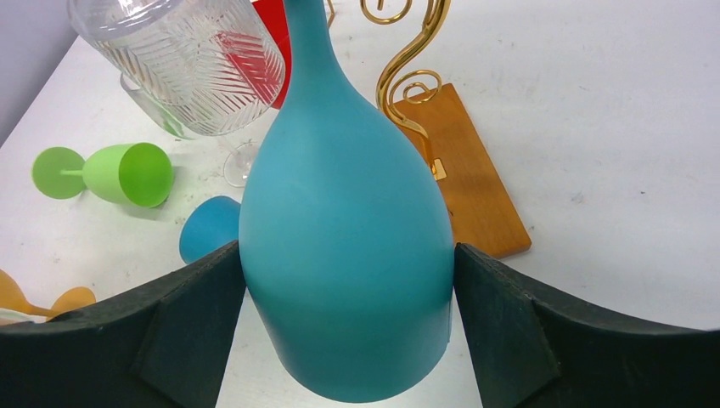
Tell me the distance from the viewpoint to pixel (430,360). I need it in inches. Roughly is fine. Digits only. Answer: 5
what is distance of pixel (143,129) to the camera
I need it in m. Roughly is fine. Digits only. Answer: 0.58
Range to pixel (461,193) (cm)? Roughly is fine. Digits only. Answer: 37
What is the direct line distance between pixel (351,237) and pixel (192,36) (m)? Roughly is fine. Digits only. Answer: 0.21
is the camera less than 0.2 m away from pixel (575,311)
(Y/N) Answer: Y
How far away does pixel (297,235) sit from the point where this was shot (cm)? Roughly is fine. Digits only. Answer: 11
